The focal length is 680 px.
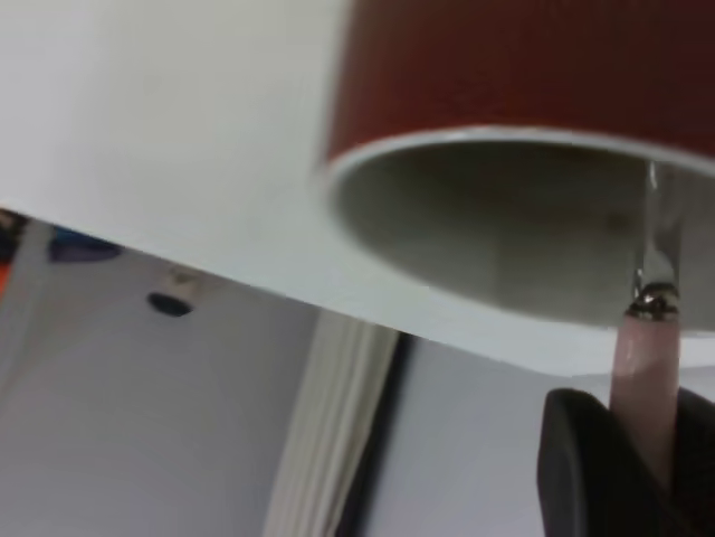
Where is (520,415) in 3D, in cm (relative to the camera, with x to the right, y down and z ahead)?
(15.7, 14.1, 69.5)

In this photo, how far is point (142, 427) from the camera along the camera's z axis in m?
1.256

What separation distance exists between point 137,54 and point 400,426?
85.1cm

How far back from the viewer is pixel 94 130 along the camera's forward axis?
346 millimetres

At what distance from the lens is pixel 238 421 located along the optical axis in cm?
130.1

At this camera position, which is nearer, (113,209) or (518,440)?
(113,209)

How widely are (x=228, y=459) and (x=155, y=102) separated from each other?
109.2 centimetres

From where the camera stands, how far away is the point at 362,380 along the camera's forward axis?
1129 mm

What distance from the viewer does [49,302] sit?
122.5cm

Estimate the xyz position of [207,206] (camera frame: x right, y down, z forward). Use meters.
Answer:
(-0.094, -0.042, 0.407)

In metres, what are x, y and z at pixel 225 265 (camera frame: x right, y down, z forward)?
(-0.107, -0.008, 0.521)

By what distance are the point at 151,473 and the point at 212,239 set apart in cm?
92.5

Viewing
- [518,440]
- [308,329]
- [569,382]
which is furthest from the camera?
[308,329]

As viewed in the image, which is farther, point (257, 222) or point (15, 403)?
point (15, 403)

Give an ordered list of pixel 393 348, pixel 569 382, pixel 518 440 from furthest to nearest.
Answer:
pixel 393 348
pixel 518 440
pixel 569 382

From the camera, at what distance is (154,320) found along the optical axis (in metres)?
1.265

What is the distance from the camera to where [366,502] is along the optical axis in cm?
109.8

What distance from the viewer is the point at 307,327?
134.2 cm

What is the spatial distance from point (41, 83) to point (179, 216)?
0.137 m

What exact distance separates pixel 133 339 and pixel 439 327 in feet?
2.821

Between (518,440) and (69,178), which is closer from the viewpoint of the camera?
(69,178)

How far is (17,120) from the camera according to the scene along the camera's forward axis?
36.0 centimetres

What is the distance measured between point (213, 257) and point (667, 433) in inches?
17.18
